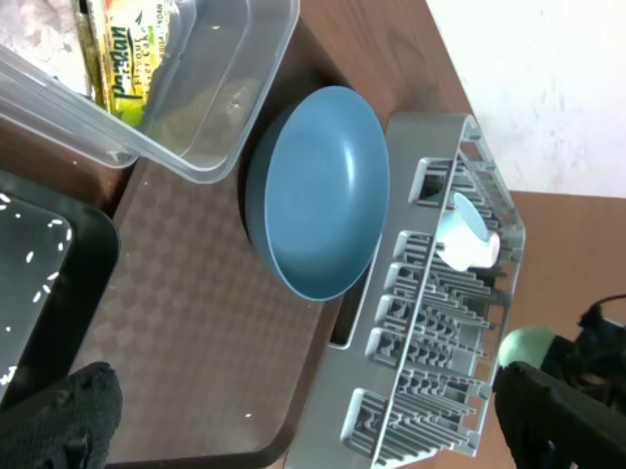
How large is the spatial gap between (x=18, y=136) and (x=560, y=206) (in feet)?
3.553

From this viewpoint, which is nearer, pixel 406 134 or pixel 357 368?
pixel 357 368

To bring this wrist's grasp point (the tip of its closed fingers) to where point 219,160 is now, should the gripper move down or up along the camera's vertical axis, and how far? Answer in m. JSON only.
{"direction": "up", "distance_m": 0.072}

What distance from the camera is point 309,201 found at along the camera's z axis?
44.4 cm

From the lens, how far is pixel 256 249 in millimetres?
396

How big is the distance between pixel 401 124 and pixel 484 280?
16.08 inches

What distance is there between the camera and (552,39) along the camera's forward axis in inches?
23.70

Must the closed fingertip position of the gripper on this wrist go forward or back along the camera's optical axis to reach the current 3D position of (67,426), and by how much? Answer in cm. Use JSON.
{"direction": "back", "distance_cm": 2.1}

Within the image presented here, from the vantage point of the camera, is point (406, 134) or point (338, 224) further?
point (406, 134)

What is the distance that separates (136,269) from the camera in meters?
0.300

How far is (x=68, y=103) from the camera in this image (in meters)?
0.158

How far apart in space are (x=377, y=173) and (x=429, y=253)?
10.7 cm

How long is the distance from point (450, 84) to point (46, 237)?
655 millimetres

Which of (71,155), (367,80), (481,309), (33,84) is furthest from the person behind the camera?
(481,309)

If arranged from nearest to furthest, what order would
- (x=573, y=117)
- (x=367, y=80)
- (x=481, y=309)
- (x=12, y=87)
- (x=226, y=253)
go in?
(x=12, y=87) < (x=226, y=253) < (x=367, y=80) < (x=573, y=117) < (x=481, y=309)

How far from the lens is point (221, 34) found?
273mm

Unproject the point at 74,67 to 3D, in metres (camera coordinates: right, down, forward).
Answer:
(-0.129, -0.090, 0.225)

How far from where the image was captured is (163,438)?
1.122 feet

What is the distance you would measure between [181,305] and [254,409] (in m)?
0.158

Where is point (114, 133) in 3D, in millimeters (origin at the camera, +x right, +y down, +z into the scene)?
(-84, -43, 176)

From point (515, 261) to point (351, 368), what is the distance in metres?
0.525

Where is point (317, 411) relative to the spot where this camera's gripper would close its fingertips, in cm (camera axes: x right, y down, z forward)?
(0.8, 16.9, 39.1)

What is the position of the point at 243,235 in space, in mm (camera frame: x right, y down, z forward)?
(-63, 1, 379)

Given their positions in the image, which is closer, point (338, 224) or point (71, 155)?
point (71, 155)

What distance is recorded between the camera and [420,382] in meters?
0.727

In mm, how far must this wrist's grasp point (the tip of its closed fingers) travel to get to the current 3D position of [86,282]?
206

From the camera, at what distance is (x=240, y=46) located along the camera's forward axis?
25.8 centimetres
